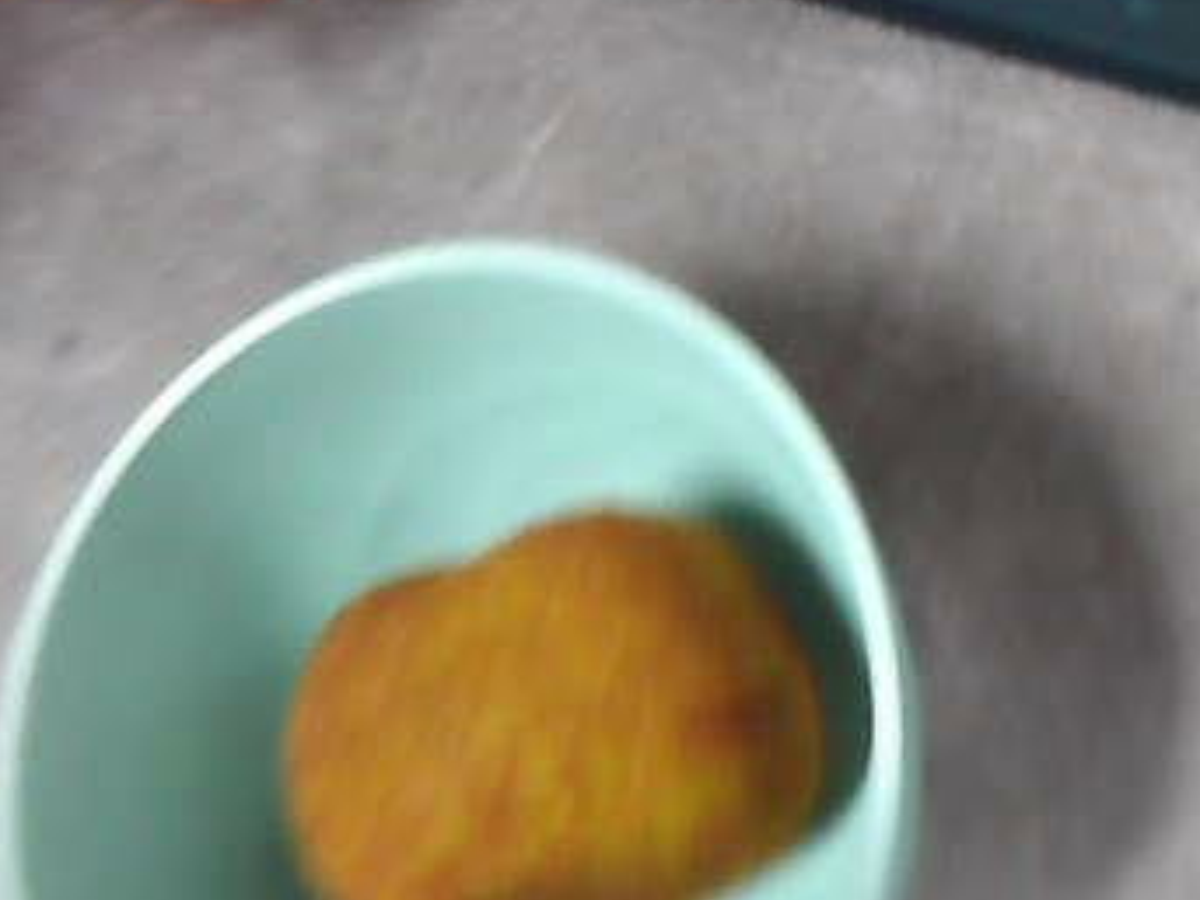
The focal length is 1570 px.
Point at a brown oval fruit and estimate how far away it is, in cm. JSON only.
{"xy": [554, 737], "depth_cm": 18.3}
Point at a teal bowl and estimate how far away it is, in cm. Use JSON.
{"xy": [439, 397], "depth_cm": 21.1}
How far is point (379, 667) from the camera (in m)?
0.195
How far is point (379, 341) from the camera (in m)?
0.202
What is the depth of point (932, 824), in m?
0.216
